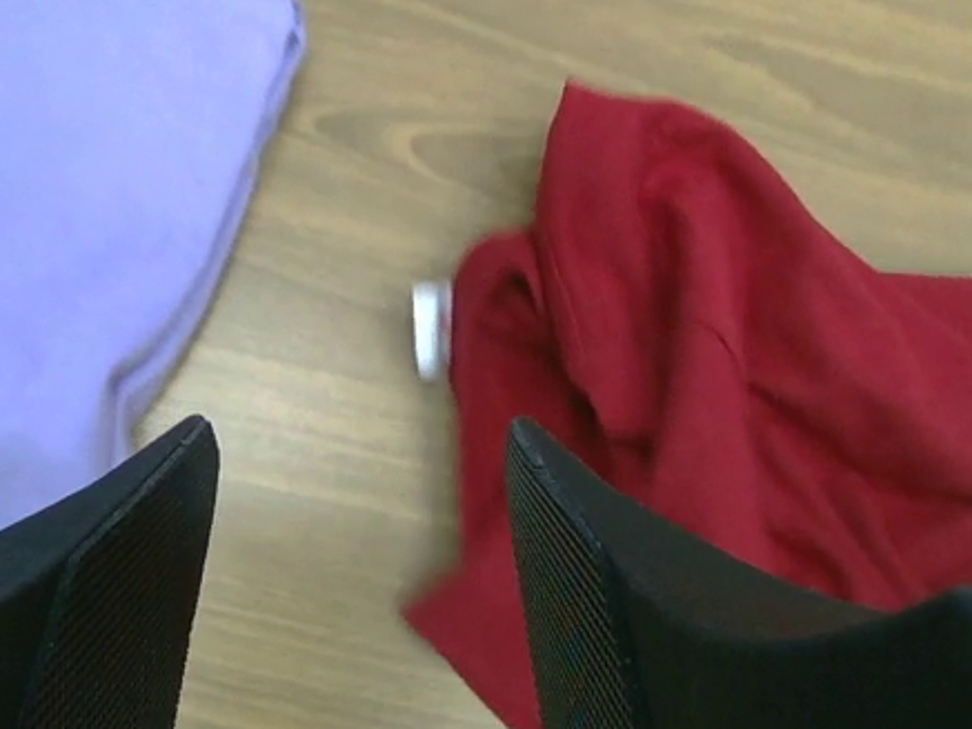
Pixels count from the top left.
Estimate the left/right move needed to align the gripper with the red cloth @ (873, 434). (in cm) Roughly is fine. Right 17 cm
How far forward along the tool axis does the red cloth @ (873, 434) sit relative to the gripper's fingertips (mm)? Around 80 mm
